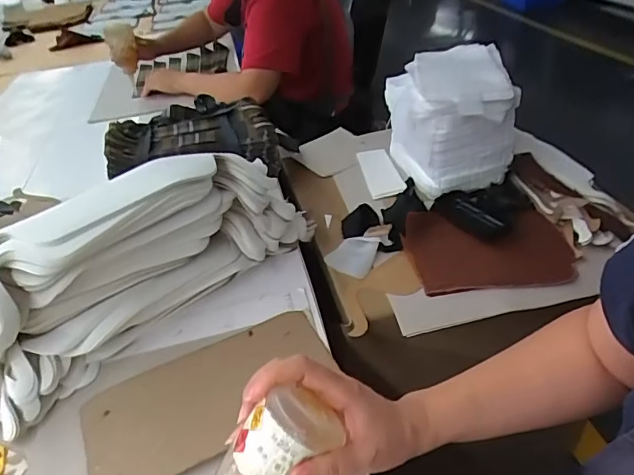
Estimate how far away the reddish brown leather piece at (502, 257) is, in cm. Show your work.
Opposite edges: (408, 255), (567, 242)
Real span ≈ 21.5 cm
Apparent span = √((567 - 408)² + (255 - 242)²) = 160 px
Focal length ≈ 490 px
Distance = focal length × real span / apparent span = 490 × 21.5 / 160 = 65.8 cm
